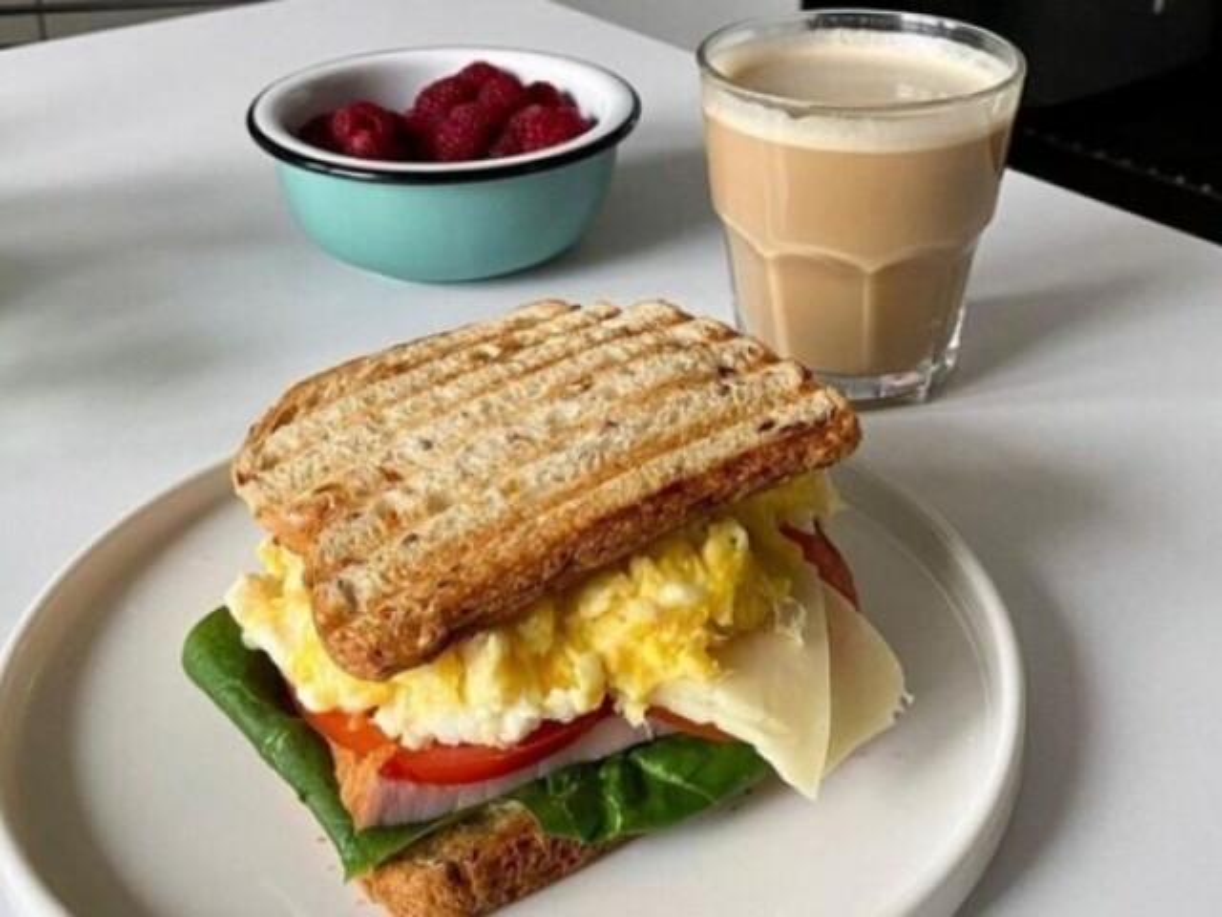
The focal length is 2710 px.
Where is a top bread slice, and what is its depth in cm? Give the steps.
Pixel: (520, 461)
Opposite edges: (268, 530), (835, 392)
Apparent span = sqrt((835 - 268)**2 + (530 - 392)**2) = 584 px
Physical span ~ 11.7 cm
Distance = focal length * physical span / apparent span = 2710 * 11.7 / 584 = 54.3 cm
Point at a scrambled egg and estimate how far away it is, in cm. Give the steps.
Pixel: (560, 633)
Opposite edges: (296, 684), (795, 575)
Apparent span = sqrt((795 - 296)**2 + (684 - 575)**2) = 511 px
Physical span ~ 9.7 cm
Distance = focal length * physical span / apparent span = 2710 * 9.7 / 511 = 51.4 cm
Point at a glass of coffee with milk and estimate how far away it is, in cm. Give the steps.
Pixel: (858, 186)
Opposite edges: (854, 10), (862, 404)
Apparent span = sqrt((862 - 854)**2 + (404 - 10)**2) = 394 px
Physical span ~ 9.9 cm
Distance = focal length * physical span / apparent span = 2710 * 9.9 / 394 = 68.1 cm
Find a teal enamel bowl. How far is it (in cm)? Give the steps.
Pixel: (442, 193)
Opposite edges: (254, 140), (610, 170)
Apparent span = sqrt((610 - 254)**2 + (170 - 140)**2) = 357 px
Physical span ~ 9.7 cm
Distance = focal length * physical span / apparent span = 2710 * 9.7 / 357 = 73.6 cm
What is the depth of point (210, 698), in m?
0.549
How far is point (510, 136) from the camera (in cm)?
74.4
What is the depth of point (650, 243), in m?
0.779
